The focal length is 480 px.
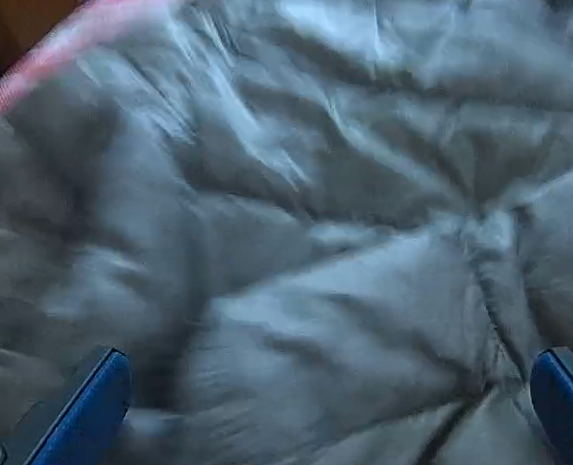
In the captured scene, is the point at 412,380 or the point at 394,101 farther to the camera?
the point at 394,101

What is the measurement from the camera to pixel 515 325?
0.12 m

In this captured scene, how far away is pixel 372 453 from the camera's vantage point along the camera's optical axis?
3.86 inches

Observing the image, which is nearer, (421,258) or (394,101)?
(421,258)

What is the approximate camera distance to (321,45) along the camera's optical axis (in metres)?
0.18

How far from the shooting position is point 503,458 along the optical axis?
95 millimetres

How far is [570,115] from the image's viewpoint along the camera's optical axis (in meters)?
0.17

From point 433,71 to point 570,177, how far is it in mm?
67

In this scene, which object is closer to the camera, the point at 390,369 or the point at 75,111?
the point at 390,369

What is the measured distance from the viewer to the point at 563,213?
0.462 feet

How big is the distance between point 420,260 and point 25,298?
0.13 metres

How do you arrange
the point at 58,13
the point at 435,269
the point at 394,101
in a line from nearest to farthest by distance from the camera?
the point at 435,269
the point at 394,101
the point at 58,13

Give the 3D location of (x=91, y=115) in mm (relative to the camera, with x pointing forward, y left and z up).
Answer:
(165, 72, 42)

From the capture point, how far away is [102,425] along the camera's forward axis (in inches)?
3.71

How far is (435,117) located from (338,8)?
0.250 feet

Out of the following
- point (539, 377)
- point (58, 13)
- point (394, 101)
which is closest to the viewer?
point (539, 377)

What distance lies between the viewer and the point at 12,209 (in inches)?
6.85

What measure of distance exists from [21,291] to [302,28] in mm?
150

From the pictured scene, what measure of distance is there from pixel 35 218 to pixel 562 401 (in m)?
0.18

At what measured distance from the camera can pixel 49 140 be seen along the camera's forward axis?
0.17 metres

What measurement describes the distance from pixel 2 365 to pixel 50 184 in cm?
6.9

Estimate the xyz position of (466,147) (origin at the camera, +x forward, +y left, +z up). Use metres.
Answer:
(0.158, -0.062, 0.029)

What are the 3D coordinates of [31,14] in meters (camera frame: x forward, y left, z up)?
(1.221, 0.787, 0.643)
